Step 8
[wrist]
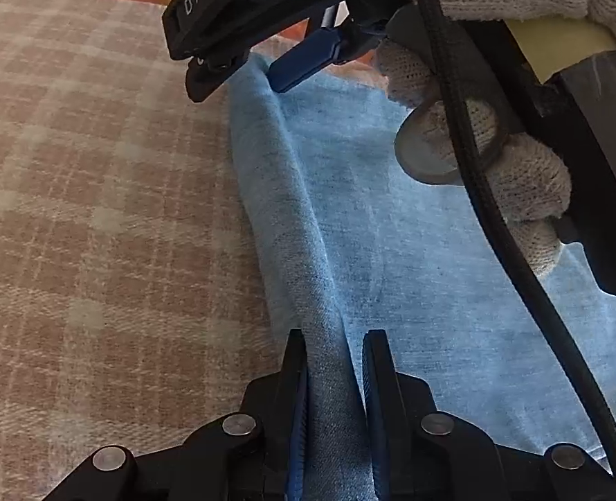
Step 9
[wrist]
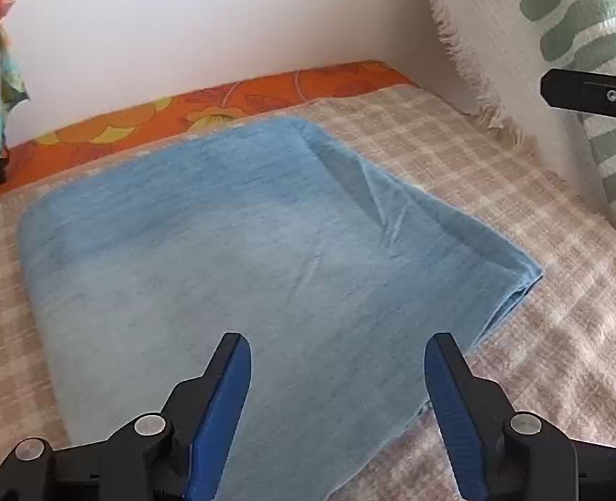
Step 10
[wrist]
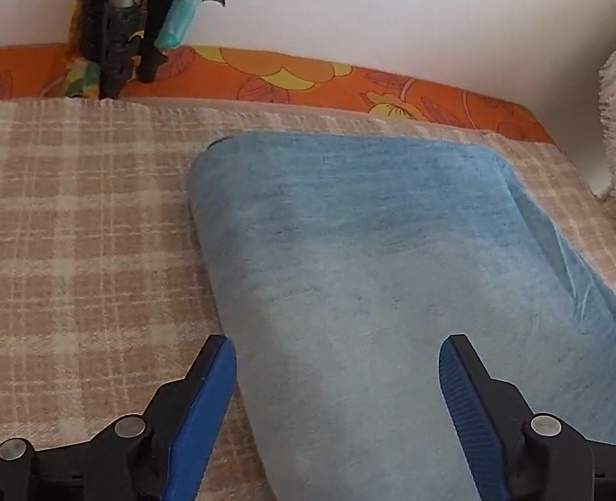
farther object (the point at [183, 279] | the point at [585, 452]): the point at [183, 279]
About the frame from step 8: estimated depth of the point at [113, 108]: 0.212 metres
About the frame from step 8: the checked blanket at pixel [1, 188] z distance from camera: 0.157 metres
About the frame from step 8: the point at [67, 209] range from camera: 0.165 metres
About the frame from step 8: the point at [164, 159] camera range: 0.202 metres
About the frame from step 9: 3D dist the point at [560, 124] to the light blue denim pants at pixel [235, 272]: 0.363 metres
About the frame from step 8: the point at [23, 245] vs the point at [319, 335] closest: the point at [319, 335]
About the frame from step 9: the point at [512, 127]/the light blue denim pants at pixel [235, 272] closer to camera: the light blue denim pants at pixel [235, 272]
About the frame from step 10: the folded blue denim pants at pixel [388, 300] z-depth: 0.195 metres
